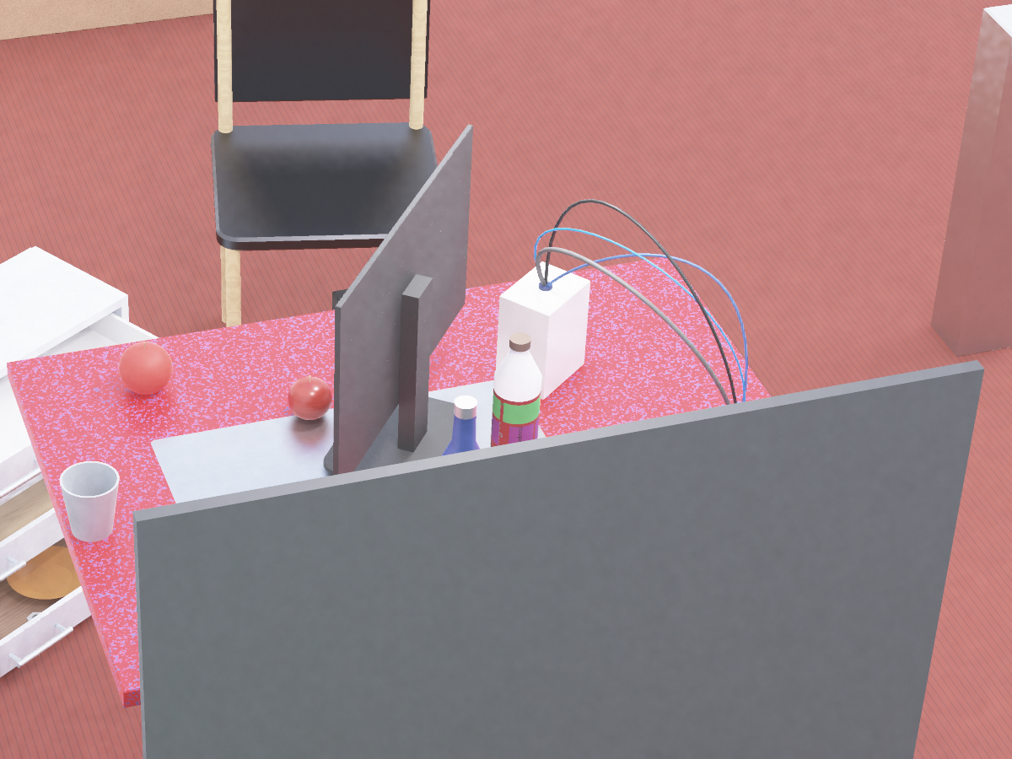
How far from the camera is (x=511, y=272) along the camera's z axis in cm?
592.0

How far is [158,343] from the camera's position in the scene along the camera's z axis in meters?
4.18

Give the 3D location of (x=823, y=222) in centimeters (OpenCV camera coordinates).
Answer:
(71.0, -35.2, 614.4)

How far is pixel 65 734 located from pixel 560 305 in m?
1.28

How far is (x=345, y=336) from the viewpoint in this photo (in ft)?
11.90

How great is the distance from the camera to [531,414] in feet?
12.83

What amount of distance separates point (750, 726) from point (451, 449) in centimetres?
56.7

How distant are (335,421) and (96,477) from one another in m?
0.37

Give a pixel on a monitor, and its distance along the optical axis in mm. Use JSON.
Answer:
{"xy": [402, 328], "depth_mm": 3855}

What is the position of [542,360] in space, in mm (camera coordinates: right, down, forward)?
(54, -28, 4069)

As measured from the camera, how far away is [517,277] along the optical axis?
19.383ft

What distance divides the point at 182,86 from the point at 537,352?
264.5 centimetres

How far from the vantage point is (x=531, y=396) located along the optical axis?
3.89 meters

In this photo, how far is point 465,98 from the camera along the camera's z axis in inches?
256.49

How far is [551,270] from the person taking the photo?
161.93 inches

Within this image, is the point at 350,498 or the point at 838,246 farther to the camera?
the point at 838,246

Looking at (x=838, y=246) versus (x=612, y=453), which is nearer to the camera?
(x=612, y=453)

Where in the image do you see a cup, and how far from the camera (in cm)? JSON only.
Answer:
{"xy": [90, 499], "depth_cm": 373.6}

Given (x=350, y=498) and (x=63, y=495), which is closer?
(x=350, y=498)
